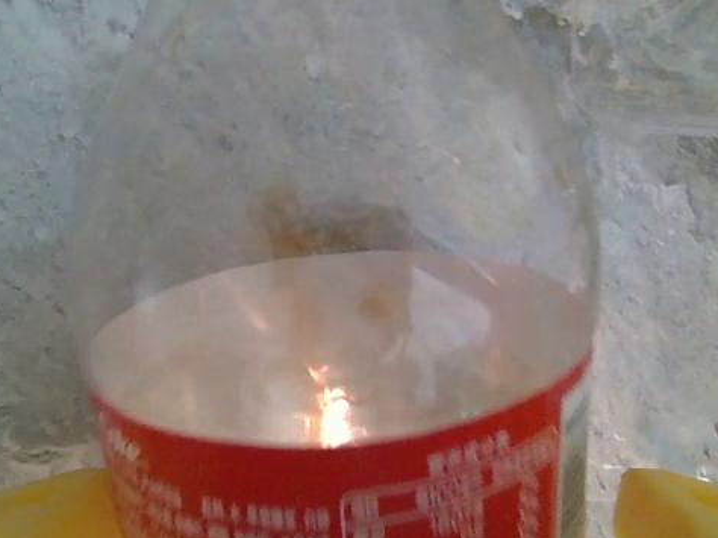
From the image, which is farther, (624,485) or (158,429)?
(624,485)

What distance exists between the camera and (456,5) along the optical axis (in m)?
0.103

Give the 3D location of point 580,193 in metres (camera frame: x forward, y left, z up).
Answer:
(0.119, -0.044, 0.015)

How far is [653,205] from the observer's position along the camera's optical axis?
0.124 meters

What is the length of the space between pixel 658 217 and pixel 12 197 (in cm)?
12.2

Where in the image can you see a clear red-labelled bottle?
[340,370]

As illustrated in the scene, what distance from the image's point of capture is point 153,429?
0.066 metres

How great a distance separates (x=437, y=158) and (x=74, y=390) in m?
0.075

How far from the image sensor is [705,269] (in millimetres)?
132

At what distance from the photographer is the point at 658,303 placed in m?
0.131

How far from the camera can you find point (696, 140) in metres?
0.123

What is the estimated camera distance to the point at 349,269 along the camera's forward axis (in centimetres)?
10.3

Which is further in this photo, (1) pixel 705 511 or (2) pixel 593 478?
(2) pixel 593 478

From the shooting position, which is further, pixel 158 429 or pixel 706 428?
pixel 706 428

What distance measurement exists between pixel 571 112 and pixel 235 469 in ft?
0.297

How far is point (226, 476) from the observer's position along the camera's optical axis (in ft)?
0.202

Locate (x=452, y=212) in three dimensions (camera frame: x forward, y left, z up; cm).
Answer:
(11.2, -1.8, 1.0)
